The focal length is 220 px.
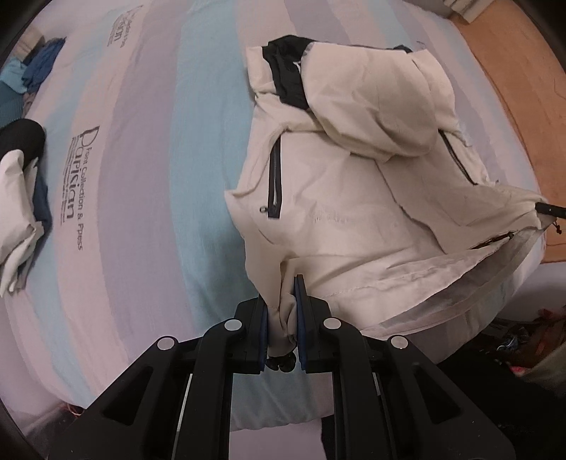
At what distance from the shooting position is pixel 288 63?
0.30 metres

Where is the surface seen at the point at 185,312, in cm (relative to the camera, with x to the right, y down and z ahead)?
(-13.2, 11.1, 26.2)

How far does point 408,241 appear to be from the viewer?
0.987 feet

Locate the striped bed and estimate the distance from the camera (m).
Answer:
(142, 177), 0.280 m

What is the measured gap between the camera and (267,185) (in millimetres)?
291

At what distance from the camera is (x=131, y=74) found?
0.30 m

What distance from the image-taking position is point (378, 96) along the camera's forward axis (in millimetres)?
274

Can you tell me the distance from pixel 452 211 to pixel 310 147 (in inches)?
11.84

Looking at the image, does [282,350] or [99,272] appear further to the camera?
[99,272]

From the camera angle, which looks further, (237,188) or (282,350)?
(237,188)

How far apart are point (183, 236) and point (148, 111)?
0.831 feet

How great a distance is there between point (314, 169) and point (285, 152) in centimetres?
4.7

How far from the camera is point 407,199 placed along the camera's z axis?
312 millimetres

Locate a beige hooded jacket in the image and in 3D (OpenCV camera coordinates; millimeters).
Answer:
(354, 198), at (104, -48, 300)

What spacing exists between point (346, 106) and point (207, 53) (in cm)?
32.5

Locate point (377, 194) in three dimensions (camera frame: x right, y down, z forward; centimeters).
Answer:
(14.6, -5.7, 30.5)

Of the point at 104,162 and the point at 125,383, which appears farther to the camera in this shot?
the point at 104,162

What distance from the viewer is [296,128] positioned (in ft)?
0.96

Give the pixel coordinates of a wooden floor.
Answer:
(513, 71)

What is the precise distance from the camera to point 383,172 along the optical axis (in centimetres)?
31.0
